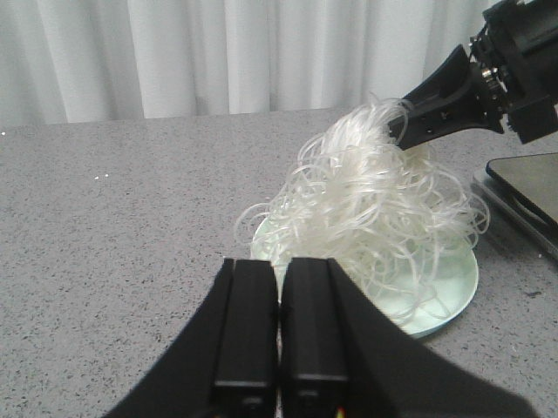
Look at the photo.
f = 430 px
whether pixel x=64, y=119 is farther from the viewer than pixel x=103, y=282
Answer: yes
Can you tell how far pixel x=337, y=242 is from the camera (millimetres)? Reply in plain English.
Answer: I'd estimate 289 millimeters.
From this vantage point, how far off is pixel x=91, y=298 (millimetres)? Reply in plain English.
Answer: Roughly 345 millimeters from the viewpoint.
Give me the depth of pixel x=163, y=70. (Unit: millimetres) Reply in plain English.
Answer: Around 644 millimeters.
